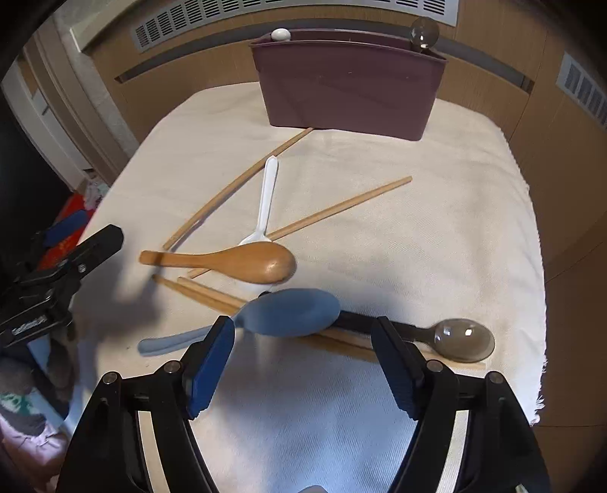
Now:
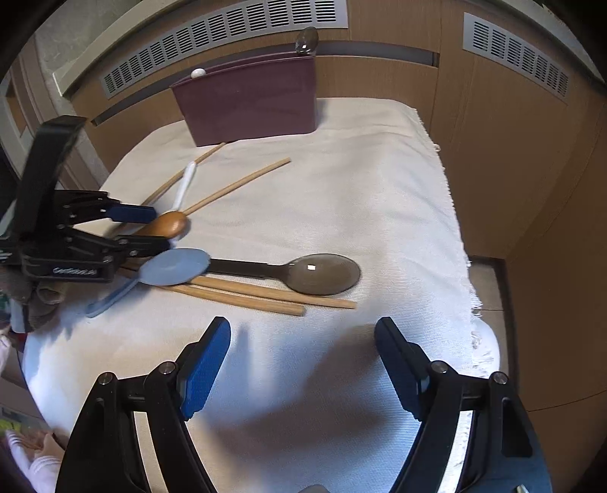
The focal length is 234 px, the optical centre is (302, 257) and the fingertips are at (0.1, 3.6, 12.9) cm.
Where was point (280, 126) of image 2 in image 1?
[385, 126]
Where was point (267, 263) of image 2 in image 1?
[414, 325]
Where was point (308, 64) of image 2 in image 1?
[437, 67]
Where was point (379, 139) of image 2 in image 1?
[492, 174]
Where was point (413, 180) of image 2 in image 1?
[522, 234]
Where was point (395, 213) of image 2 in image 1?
[515, 276]
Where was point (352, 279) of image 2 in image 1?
[489, 348]
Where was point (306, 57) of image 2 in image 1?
[437, 59]
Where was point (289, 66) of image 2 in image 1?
[414, 62]
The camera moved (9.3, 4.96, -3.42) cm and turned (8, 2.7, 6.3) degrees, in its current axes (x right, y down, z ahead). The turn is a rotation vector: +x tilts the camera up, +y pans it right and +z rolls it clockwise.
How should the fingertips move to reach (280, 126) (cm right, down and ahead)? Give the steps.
In image 1: (385, 126)
Lens distortion: too large to triangulate
Depth by eye ≈ 26.4 cm
Right of the camera ≈ -2.8 cm
Down from the camera ≈ -16.7 cm
From the fingertips = (right, down, depth) - fingertips = (-2.8, -16.7, 26.4) - (0.1, 3.6, 12.9) = (-2.9, -20.3, 13.5) cm
Would closing now pinch that exact spot? no
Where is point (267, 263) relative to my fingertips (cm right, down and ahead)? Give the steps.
In image 1: (414, 325)
Lens distortion: too large to triangulate
Depth by eye ≈ 16.4 cm
Right of the camera = (x - centre x) · depth / focal length = (267 - 302) · 16.4 / 234 = -2.5 cm
Down from the camera = (y - centre y) · depth / focal length = (263 - 257) · 16.4 / 234 = 0.4 cm
From the fingertips = (right, down, depth) - fingertips = (-2.5, 0.4, 16.4) - (0.1, 3.6, 12.9) = (-2.6, -3.2, 3.5) cm
Would closing now pinch that exact spot? no
